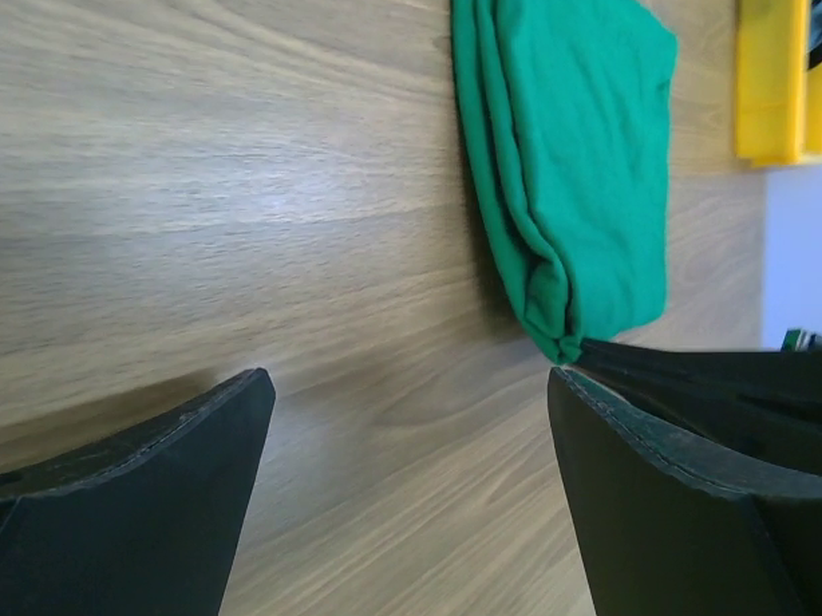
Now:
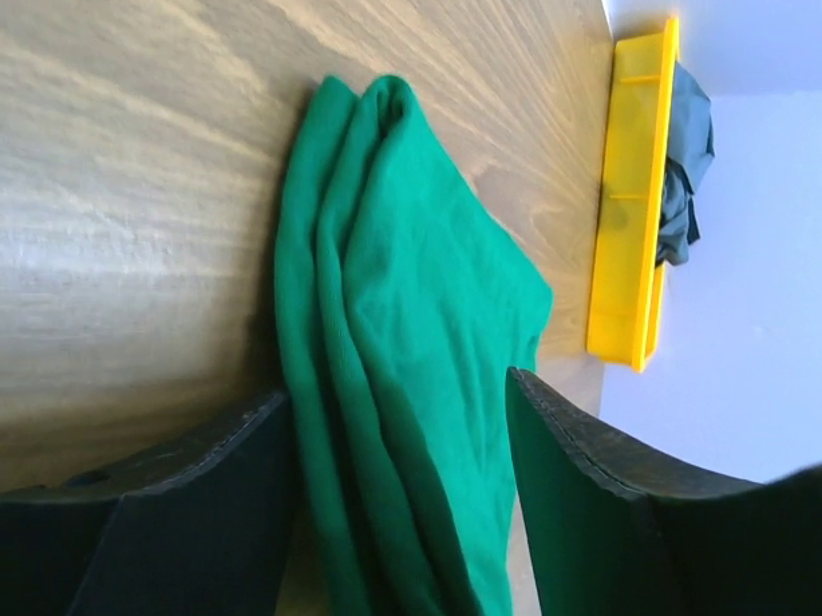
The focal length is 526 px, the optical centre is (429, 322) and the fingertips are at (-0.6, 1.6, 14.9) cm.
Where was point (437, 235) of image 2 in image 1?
out of view
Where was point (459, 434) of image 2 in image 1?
[596, 145]
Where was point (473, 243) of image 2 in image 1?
out of view
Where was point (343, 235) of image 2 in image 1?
[492, 1]
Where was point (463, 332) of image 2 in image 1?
[593, 67]
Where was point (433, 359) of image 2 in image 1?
[567, 85]
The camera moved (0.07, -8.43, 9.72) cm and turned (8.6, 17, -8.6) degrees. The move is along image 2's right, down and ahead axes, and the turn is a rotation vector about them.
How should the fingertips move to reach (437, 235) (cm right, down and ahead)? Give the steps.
Match in image 1: out of view, so can't triangulate
Depth ≈ 18.4 cm
Right of the camera = (x − centre x) × depth / focal length = (437 − 429) × 18.4 / 526 = 0.3 cm
Down from the camera = (y − centre y) × depth / focal length = (235 − 322) × 18.4 / 526 = -3.0 cm
From the fingertips = (right, down, depth) − fingertips = (0.3, -3.0, 18.4) − (-0.6, 1.6, 14.9) = (0.9, -4.6, 3.5) cm
Between the fingers? no
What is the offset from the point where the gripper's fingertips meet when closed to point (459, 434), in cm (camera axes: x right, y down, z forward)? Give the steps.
Match in image 1: (596, 145)
Lens distortion: small
Corrected for the turn = (596, 145) rotated by (-8.6, -17, 8.6) degrees = (449, 249)
Parallax in y = 249 − 434 = -185 px
Pixels from centre = 249 − 322 = -73 px
Depth = (focal length × move down − pixels from centre × move ahead) / parallax = (526 × (-8.43) − (-73) × 9.72) / (-185) = (-4434.18 − (-709.56)) / (-185) = -3724.62 / (-185) = 20.1 cm
Right of the camera = (x − centre x) × depth / focal length = (459 − 429) × 20.1 / 526 = 1.1 cm
Down from the camera = (y − centre y) × depth / focal length = (434 − 322) × 20.1 / 526 = 4.3 cm
From the fingertips = (right, down, depth) − fingertips = (1.1, 4.3, 20.1) − (-0.6, 1.6, 14.9) = (1.7, 2.7, 5.2) cm
Between the fingers? no
